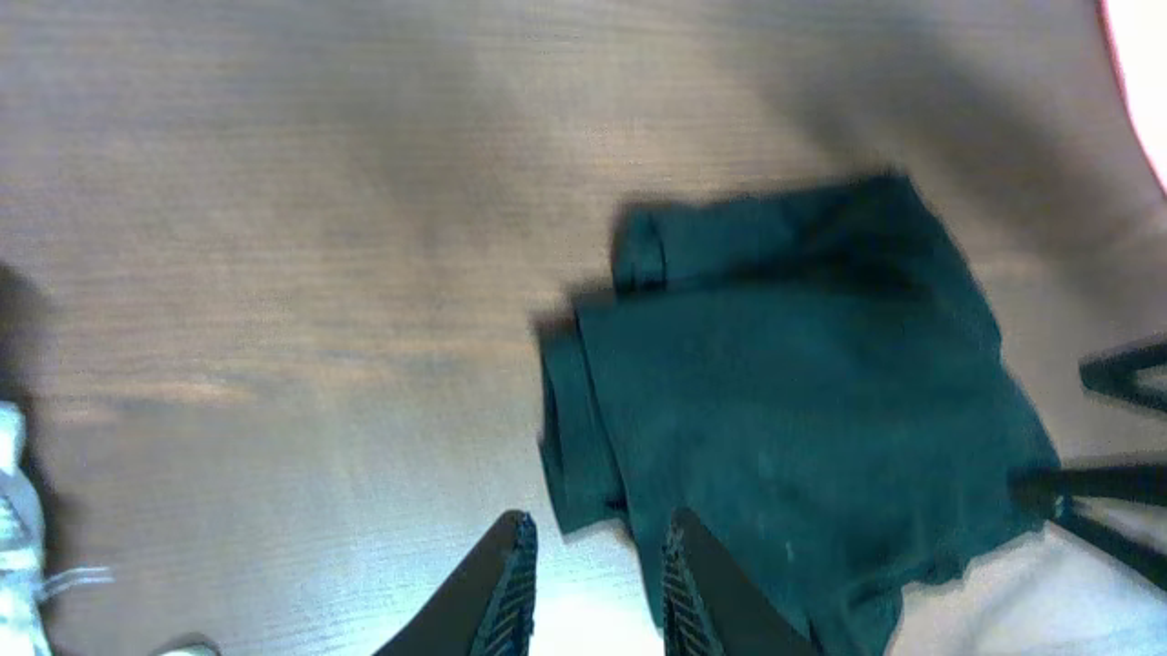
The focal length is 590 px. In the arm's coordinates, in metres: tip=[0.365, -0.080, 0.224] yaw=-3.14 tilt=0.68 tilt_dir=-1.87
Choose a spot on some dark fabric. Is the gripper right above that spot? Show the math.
Dark fabric: pixel (784, 394)
Going straight down, the gripper lands at: (483, 468)
Error right in the image: about 0.163 m
Error up in the image: about 0.043 m
Image right, in the arm's axes = (cos(yaw), sin(yaw)) = (cos(-3.14), sin(-3.14)) = (-1.000, -0.002)
Image up, in the arm's axes = (-sin(yaw), cos(yaw)) = (0.002, -1.000)
Move = error right * image right + error up * image up = 0.163 * (-1.000, -0.002) + 0.043 * (0.002, -1.000) = (-0.163, -0.043) m
Goal = tip + move = (0.365, -0.080) + (-0.163, -0.043) = (0.202, -0.123) m
Distance to move = sqrt((-0.163)^2 + (-0.043)^2) = 0.169 m
Lined up (within 0.02 m)? 0.169 >= 0.02, so no
